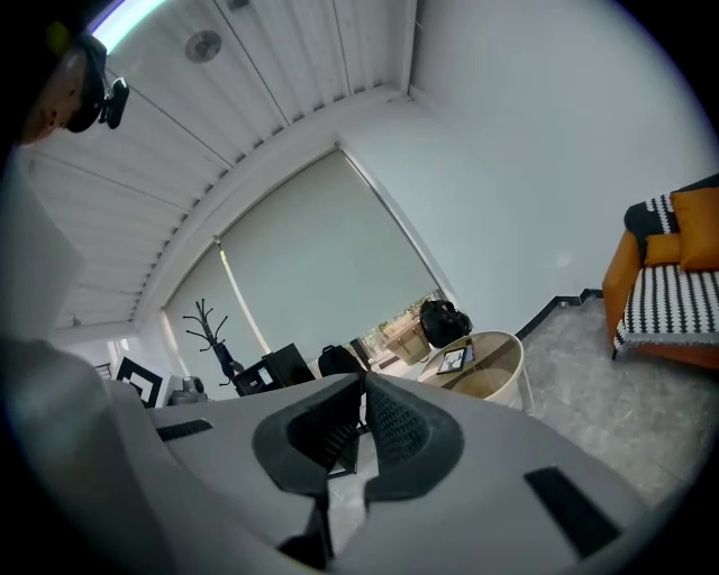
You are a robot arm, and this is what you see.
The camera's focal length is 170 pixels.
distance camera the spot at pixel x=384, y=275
About 1.52 meters
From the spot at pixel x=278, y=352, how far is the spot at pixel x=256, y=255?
About 1.12 meters
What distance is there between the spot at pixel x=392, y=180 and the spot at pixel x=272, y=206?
About 1.31 meters
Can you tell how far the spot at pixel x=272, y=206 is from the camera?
About 1.65 meters
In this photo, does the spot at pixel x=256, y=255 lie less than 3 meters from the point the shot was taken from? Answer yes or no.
Yes
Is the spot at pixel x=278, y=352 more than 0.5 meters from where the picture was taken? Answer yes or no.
Yes
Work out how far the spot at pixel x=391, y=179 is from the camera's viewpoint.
About 1.31 meters
